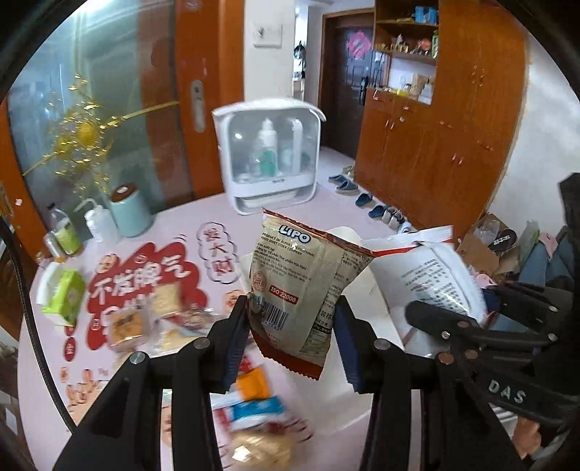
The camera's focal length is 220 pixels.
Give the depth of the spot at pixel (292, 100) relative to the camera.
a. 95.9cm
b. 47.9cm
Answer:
b
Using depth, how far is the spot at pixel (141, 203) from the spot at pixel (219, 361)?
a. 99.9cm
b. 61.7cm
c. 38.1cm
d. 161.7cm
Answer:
b
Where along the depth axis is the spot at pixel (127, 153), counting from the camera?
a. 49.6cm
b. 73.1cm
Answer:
a
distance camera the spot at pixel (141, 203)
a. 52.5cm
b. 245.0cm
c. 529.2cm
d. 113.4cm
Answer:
a
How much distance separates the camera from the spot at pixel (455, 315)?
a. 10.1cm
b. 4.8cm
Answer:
a
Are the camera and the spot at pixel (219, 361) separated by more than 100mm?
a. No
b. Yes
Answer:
a
